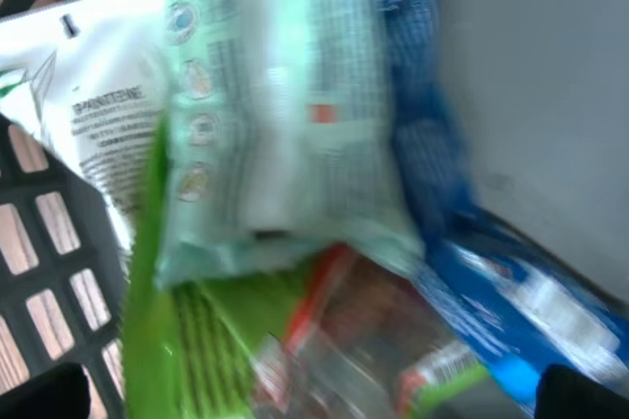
Looking at this frame, how far are the fingertips from the blue packet at (533, 322) (inches)? No need to be exact.
4 inches
